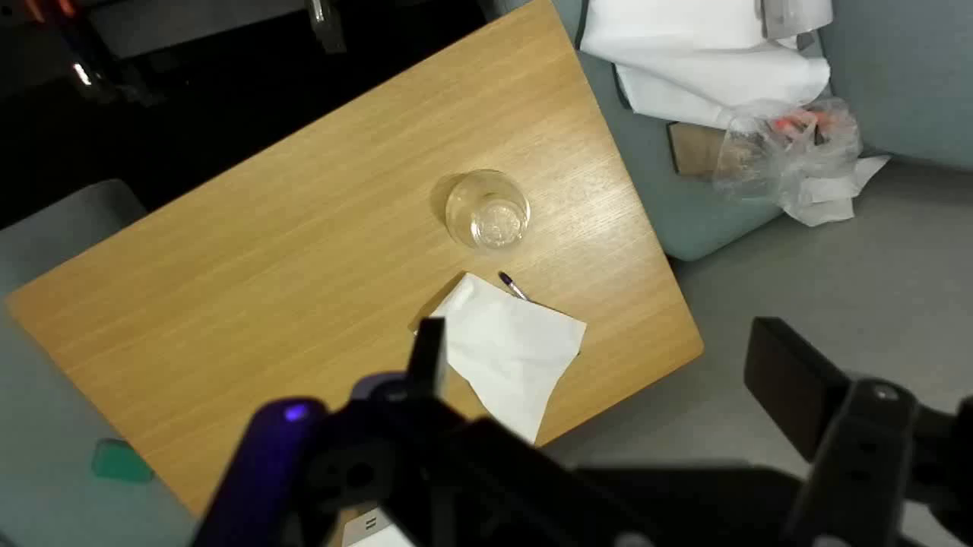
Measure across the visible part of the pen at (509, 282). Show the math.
Physical size ≈ 5.1 cm
Edge pixels: (499, 272), (528, 301)
Size in the image = √((528 - 499)² + (301 - 272)²) = 41 px
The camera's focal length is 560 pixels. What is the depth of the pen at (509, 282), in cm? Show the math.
Distance from the camera = focal length × physical size / size in the image = 560 × 5.1 / 41 = 69.7 cm
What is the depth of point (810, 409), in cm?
12.9
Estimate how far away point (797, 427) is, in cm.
13.5
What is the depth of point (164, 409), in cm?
62.4
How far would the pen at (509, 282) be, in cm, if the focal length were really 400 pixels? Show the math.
Distance from the camera = focal length × physical size / size in the image = 400 × 5.1 / 41 = 49.8 cm
